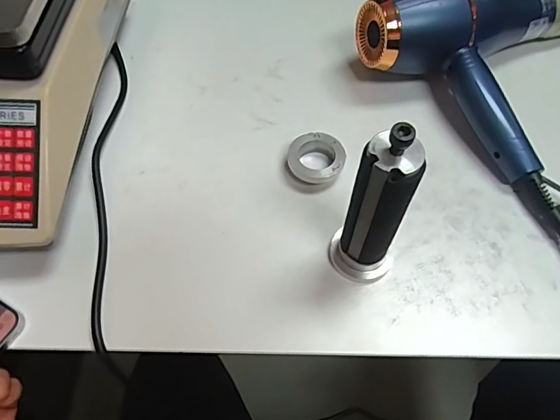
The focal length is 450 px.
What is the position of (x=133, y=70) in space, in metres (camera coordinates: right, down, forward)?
(-0.148, -0.142, 0.462)

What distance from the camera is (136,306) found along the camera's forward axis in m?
0.34

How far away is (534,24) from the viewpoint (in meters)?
0.44

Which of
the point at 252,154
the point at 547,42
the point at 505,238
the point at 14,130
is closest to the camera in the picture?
the point at 14,130

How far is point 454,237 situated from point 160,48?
0.35 m

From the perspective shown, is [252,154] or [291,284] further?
[252,154]

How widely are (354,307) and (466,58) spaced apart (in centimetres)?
25.0

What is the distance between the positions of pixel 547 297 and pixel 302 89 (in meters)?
0.28

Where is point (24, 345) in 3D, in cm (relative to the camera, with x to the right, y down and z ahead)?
(-17.9, 9.5, 32.2)

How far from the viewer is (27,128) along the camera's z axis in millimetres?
318

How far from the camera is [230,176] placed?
39.9 centimetres

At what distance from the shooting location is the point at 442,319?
1.083 feet

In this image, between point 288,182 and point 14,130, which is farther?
point 288,182

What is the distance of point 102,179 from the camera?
0.39 meters

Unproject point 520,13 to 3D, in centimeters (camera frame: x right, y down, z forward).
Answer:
(23.4, -19.1, 43.2)

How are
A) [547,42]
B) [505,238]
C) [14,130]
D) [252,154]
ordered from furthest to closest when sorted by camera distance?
[547,42] → [252,154] → [505,238] → [14,130]

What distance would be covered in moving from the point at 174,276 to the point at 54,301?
0.09m

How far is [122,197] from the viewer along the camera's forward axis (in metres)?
0.39

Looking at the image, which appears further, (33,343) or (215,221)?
(215,221)

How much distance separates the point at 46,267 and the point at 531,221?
0.39 meters

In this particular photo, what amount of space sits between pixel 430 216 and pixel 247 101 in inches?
8.05

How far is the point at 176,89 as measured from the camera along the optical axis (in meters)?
0.45

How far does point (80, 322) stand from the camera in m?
0.33
